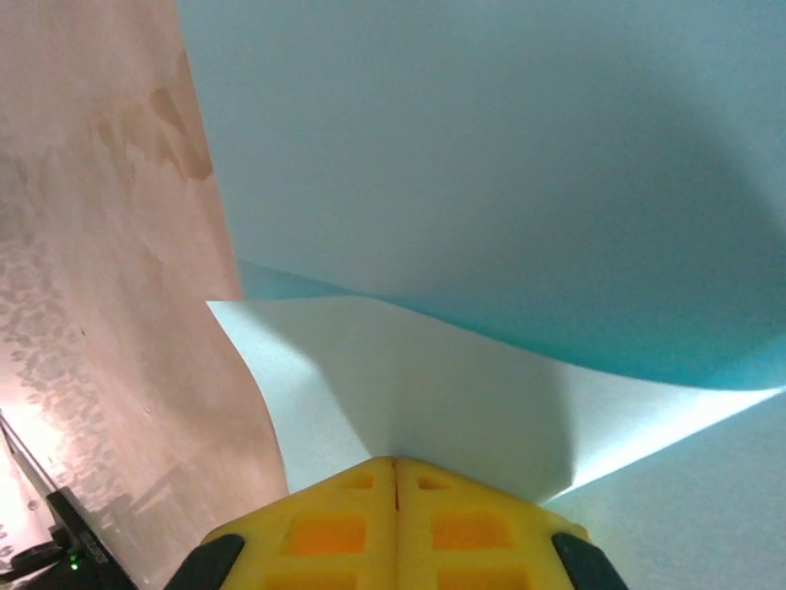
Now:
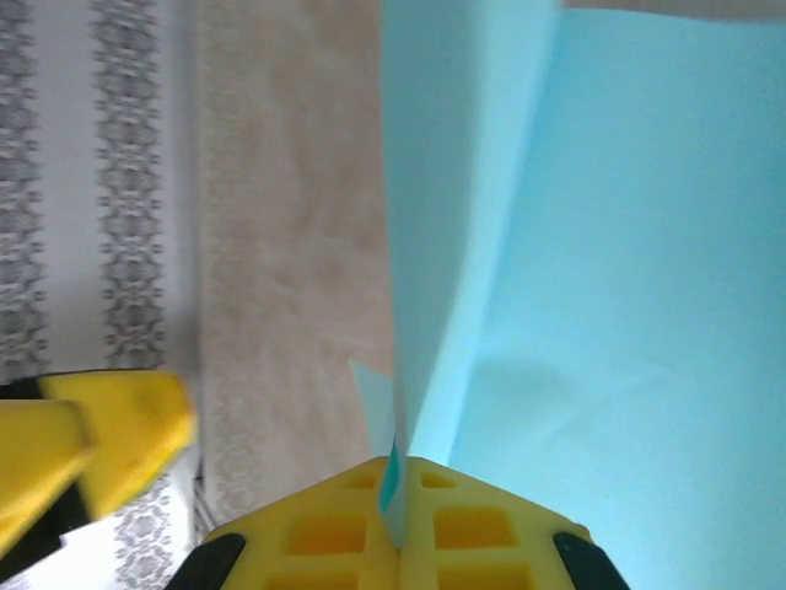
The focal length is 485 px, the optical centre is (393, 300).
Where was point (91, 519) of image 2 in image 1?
moved
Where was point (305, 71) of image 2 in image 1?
out of view
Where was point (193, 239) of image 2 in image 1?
out of view
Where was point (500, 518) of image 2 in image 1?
on the gripper
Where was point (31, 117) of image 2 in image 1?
out of view
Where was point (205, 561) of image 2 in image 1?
on the gripper
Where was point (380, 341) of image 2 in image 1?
[67, 126]
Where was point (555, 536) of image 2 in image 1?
on the gripper
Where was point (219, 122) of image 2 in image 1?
out of view
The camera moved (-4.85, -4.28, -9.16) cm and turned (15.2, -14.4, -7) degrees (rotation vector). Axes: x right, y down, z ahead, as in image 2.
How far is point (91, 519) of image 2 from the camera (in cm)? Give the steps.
In image 1: it moved, so can't triangulate
Depth by eye ≈ 18.0 cm
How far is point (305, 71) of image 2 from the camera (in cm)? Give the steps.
In image 1: out of view, so can't triangulate
Depth by eye ≈ 33.6 cm
